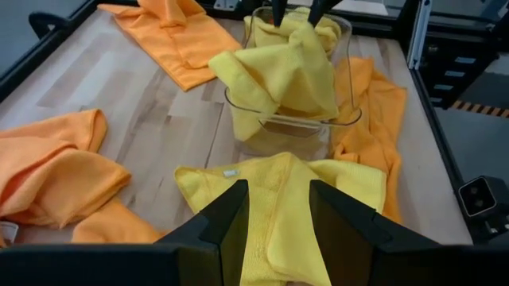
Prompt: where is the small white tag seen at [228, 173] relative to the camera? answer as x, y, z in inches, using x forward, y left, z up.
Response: (13.9, 1.5, -1.5)

